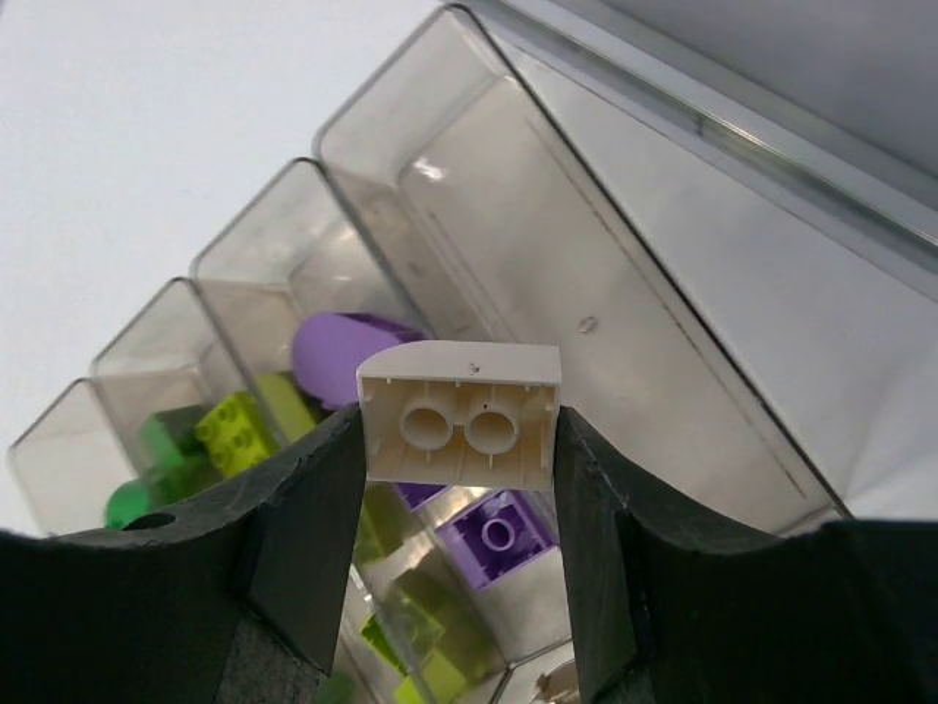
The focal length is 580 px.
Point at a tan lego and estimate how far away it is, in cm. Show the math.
Pixel: (459, 415)
Opposite edges: (362, 410), (555, 418)
Apparent span = √((555 - 362)² + (418 - 410)²) = 193 px
Actual span ≈ 4.6 cm
Depth = focal length × actual span / apparent span = 580 × 4.6 / 193 = 13.8 cm
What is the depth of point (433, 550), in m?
0.269
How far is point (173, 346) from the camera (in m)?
0.298
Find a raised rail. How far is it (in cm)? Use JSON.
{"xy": [733, 132], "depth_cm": 23.0}
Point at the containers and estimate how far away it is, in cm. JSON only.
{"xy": [586, 279], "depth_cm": 24.4}
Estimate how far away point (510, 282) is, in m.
0.256
